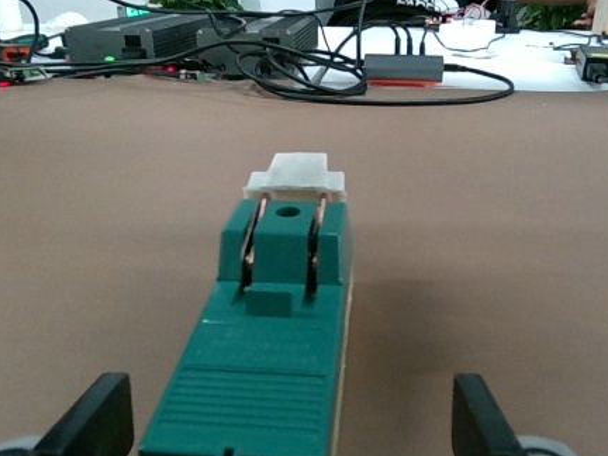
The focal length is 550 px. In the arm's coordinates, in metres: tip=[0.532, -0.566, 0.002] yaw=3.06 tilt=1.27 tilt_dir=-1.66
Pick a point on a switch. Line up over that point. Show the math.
Switch: at (259, 362)
Going straight down, the gripper lands at: (303, 410)
Gap right in the image ≈ -0.010 m
Gap up in the image ≈ -0.007 m (as if seen from straight overhead; perspective puts the point's pixel above the landing spot)
Image right, in the arm's axes = (cos(yaw), sin(yaw)) = (cos(3.06), sin(3.06)) = (-0.997, 0.082)
Image up, in the arm's axes = (-sin(yaw), cos(yaw)) = (-0.082, -0.997)
Move = gap right * image right + gap up * image up = -0.010 * (-0.997, 0.082) + (-0.007) * (-0.082, -0.997) = (0.011, 0.006) m
New position = tip + move = (0.532, -0.566) + (0.011, 0.006) = (0.543, -0.560) m
Length of the move = sqrt(0.011^2 + 0.006^2) = 0.013 m
Lined up before the move (within 0.02 m)? 0.013 < 0.02, so yes
